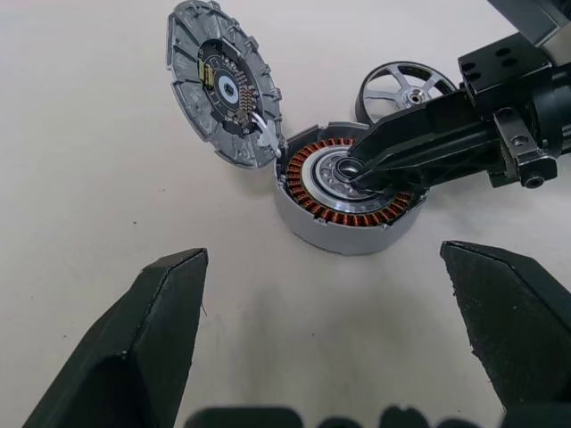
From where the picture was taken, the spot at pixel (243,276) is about 7.4 inches away.
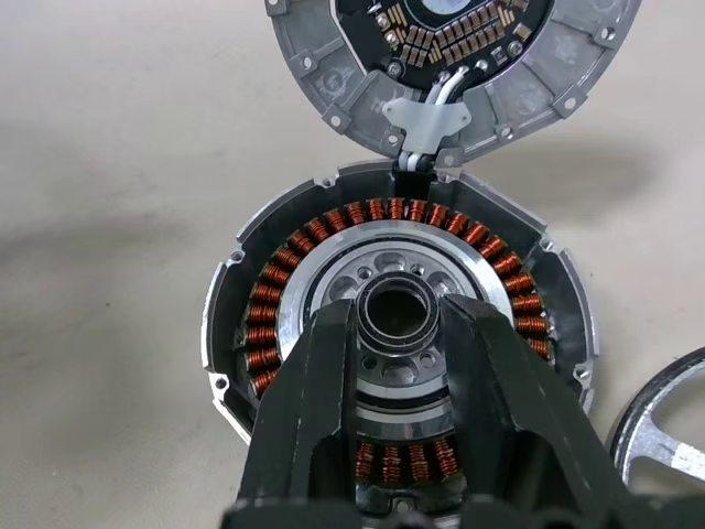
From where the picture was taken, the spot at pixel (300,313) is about 4.2 inches away.
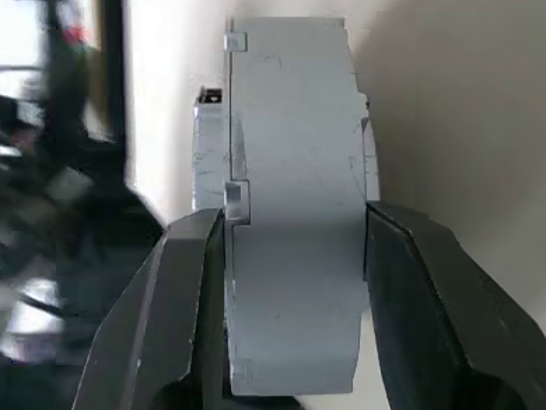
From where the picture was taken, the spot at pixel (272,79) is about 4.1 inches away.
